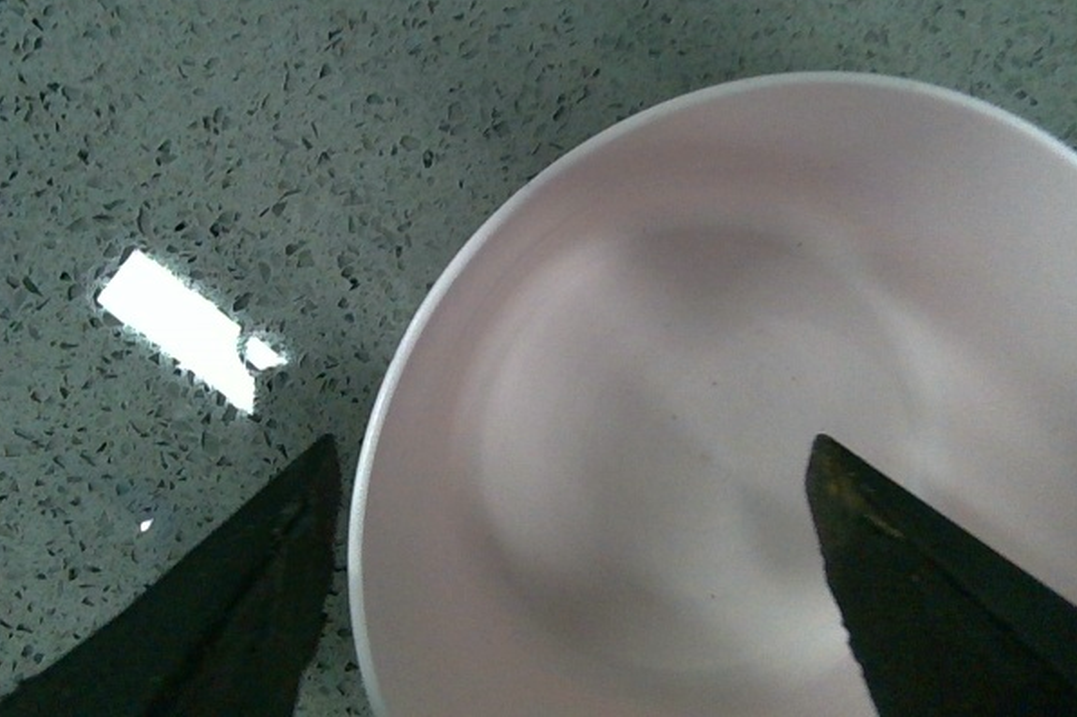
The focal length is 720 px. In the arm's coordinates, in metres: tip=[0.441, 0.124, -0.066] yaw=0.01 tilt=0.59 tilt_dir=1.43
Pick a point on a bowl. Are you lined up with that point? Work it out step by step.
Bowl: at (463, 270)
Going straight down, the gripper lands at: (527, 425)
Offset right in the picture ≈ -0.015 m
Offset up in the picture ≈ 0.024 m
Picture right, in the arm's axes = (cos(yaw), sin(yaw)) = (cos(0.01), sin(0.01)) = (1.000, 0.010)
Picture up, in the arm's axes = (-sin(yaw), cos(yaw)) = (-0.010, 1.000)
Move = offset right × picture right + offset up × picture up = -0.015 × (1.000, 0.010) + 0.024 × (-0.010, 1.000) = (-0.015, 0.024) m
Goal = tip + move = (0.441, 0.124) + (-0.015, 0.024) = (0.426, 0.148) m
Distance to move = √((-0.015)² + 0.024²) = 0.028 m
Lined up (within 0.02 m)? 0.028 ≥ 0.02, so no
